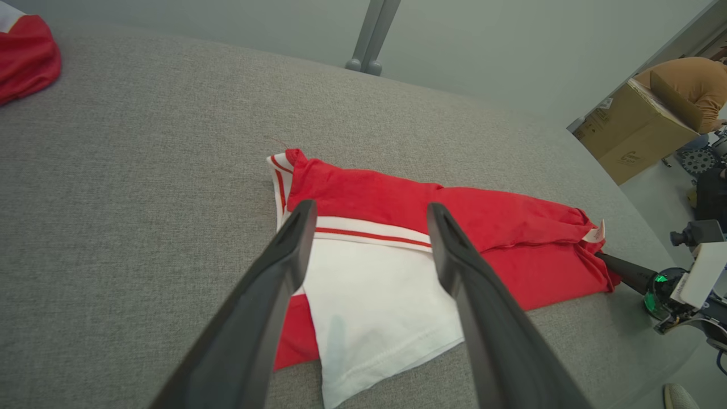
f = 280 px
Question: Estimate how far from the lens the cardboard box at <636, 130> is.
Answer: Approx. 88.7 cm

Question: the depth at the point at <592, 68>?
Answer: Approx. 80.4 cm

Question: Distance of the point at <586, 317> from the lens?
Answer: Approx. 27.0 cm

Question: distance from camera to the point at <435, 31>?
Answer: Approx. 62.2 cm

